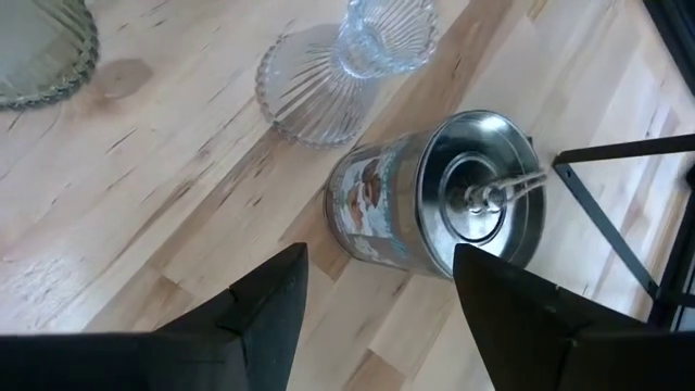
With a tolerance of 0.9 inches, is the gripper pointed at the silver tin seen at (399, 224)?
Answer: yep
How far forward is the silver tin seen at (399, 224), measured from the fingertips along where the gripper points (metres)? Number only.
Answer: 0.034
